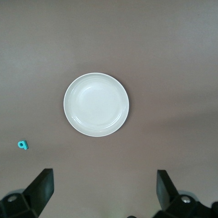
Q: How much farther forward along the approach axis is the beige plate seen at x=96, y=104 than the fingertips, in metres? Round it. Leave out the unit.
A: 0.40
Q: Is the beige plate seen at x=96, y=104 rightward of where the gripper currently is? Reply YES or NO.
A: NO
